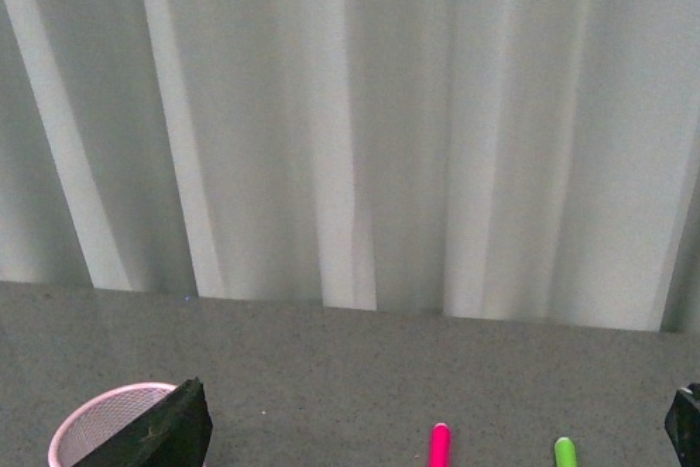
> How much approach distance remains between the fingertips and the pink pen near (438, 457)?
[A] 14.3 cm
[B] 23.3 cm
[B]
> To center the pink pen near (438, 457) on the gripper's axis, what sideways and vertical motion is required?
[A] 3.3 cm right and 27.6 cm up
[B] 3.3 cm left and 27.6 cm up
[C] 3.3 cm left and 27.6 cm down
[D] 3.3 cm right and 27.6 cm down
[D]
